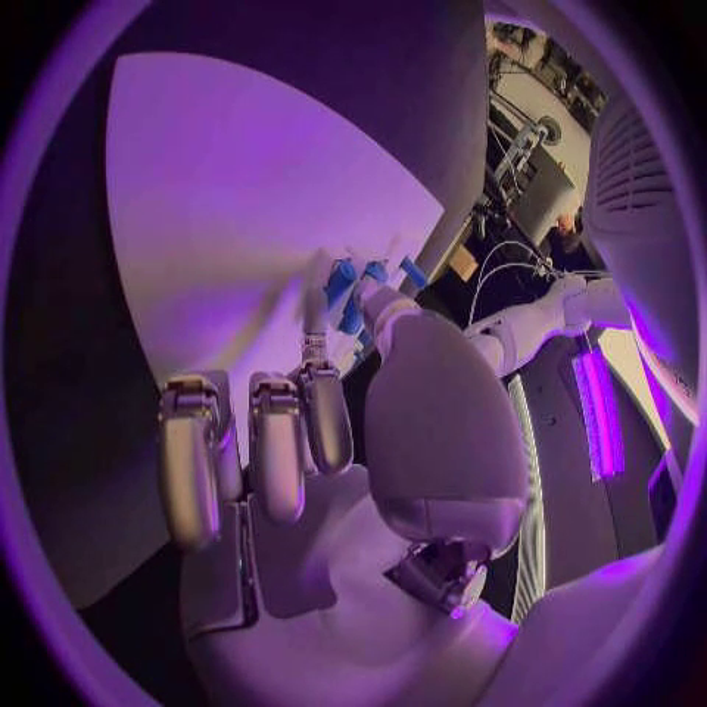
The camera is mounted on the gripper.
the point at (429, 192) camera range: 19.5 cm
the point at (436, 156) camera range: 15.4 cm
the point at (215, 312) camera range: 8.9 cm
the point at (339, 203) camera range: 11.0 cm
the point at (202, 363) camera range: 9.9 cm
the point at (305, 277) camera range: 13.3 cm
